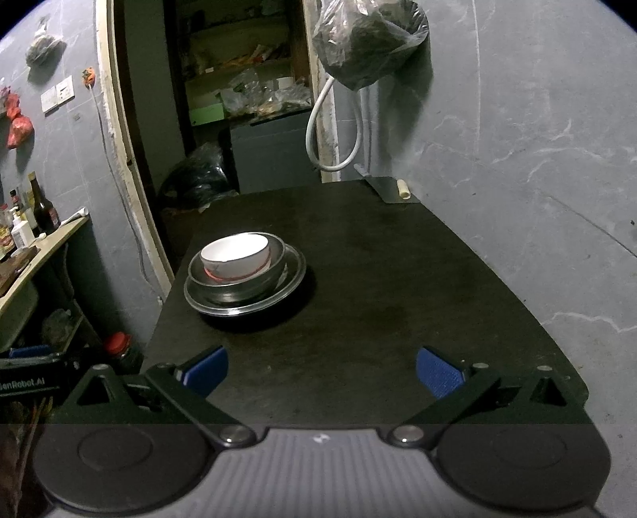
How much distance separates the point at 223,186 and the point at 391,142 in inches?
56.07

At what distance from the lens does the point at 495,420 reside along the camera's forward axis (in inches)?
2.12

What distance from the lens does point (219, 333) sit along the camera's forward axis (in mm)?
338

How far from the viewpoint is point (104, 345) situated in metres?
1.070

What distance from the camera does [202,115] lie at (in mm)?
1750

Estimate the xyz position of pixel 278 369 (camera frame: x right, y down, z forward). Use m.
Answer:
(-0.047, 0.096, 0.291)

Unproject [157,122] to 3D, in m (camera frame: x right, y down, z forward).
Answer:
(-1.173, -1.091, 1.615)

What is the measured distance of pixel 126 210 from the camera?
3.013 feet

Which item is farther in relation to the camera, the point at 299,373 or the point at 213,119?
the point at 213,119

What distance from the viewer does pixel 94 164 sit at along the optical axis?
783mm

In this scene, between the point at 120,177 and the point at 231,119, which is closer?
the point at 120,177

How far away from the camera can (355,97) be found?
83.2 cm

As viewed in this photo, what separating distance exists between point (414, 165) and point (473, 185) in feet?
0.751

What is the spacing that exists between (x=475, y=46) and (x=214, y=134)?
2067mm

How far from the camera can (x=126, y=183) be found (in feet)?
2.838

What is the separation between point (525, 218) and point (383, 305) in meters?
0.221

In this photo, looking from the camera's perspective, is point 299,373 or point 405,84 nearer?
point 299,373
